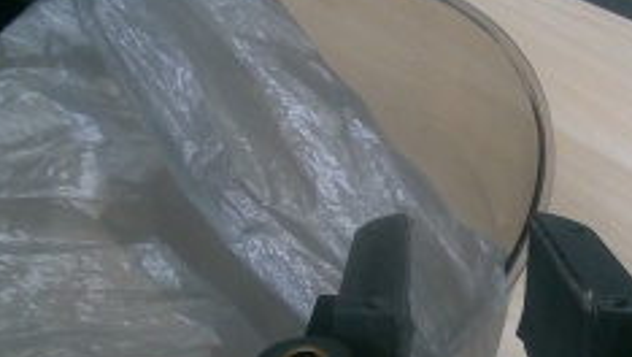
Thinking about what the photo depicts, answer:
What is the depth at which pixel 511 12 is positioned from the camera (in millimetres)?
424

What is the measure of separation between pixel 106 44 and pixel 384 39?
0.09 m

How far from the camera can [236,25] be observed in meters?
0.18

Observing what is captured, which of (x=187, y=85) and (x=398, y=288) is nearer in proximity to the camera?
(x=398, y=288)

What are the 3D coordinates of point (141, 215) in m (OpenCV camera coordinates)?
(-0.049, 0.011, 0.182)

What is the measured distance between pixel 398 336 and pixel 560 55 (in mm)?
367

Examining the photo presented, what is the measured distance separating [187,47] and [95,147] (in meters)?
0.04

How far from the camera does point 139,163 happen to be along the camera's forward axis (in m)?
0.18

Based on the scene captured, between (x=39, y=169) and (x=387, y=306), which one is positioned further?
(x=39, y=169)

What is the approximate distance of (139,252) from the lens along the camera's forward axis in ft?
0.58

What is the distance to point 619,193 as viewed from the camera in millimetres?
309

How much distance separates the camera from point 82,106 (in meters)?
0.19

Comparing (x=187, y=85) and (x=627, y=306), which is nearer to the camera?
(x=627, y=306)

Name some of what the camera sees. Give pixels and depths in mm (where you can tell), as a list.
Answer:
- container wall [444,93]
- bag [328,120]: 170 mm

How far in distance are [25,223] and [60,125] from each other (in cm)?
3.0

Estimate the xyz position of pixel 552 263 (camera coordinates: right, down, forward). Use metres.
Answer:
(0.035, 0.013, 0.082)

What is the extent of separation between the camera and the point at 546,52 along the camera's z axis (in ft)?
1.28

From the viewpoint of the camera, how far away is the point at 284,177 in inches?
6.57
